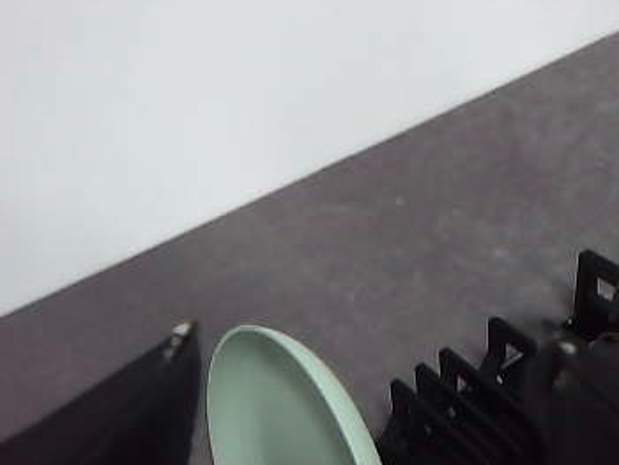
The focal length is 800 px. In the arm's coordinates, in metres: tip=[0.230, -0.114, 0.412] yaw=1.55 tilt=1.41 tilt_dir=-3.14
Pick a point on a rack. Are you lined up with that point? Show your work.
Rack: at (471, 442)
Where the gripper would land, going straight down: below the image
Error right in the image ≈ 0.020 m
Error up in the image ≈ 0.276 m
Image right, in the arm's axes = (cos(yaw), sin(yaw)) = (cos(1.55), sin(1.55)) = (0.021, 1.000)
Image up, in the arm's axes = (-sin(yaw), cos(yaw)) = (-1.000, 0.021)
Move = error right * image right + error up * image up = 0.020 * (0.021, 1.000) + 0.276 * (-1.000, 0.021) = (-0.276, 0.026) m
Goal = tip + move = (0.230, -0.114) + (-0.276, 0.026) = (-0.046, -0.088) m
Length of the move = sqrt((-0.276)^2 + 0.026^2) = 0.277 m
Lined up (within 0.02 m)? 0.277 >= 0.02, so no
